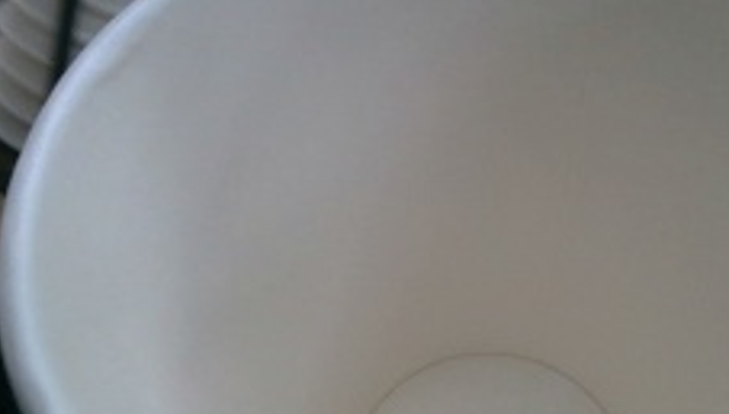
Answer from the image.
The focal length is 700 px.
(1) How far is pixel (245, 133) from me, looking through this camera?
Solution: About 9.5 cm.
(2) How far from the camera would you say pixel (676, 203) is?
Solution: The camera is 9.8 cm from pixel (676, 203).
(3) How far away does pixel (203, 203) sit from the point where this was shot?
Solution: That's 9.2 cm.
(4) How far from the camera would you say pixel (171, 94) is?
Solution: Pixel (171, 94) sits about 8.6 cm away.
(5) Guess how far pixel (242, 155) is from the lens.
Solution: About 9.6 cm from the camera.
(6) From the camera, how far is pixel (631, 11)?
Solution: About 9.4 cm from the camera.
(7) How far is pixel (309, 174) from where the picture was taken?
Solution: It's roughly 10.4 cm from the lens.
